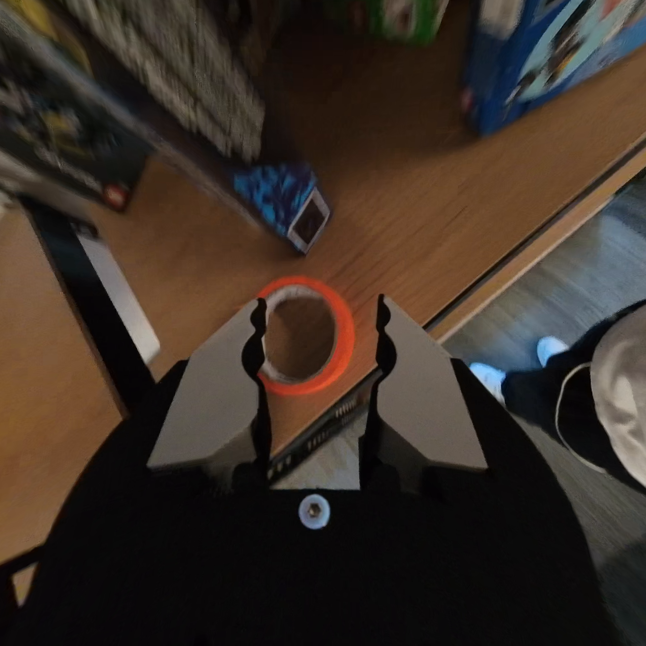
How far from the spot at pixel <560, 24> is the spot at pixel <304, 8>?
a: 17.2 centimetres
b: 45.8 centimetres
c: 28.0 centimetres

c: 28.0 centimetres

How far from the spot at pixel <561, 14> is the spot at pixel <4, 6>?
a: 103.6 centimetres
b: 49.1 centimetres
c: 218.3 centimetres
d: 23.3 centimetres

d: 23.3 centimetres

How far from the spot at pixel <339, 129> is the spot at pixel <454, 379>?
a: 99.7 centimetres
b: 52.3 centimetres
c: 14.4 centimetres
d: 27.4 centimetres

d: 27.4 centimetres

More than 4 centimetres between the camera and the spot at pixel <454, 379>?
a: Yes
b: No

a: Yes

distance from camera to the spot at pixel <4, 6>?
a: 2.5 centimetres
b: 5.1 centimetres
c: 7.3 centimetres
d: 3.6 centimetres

c: 7.3 centimetres

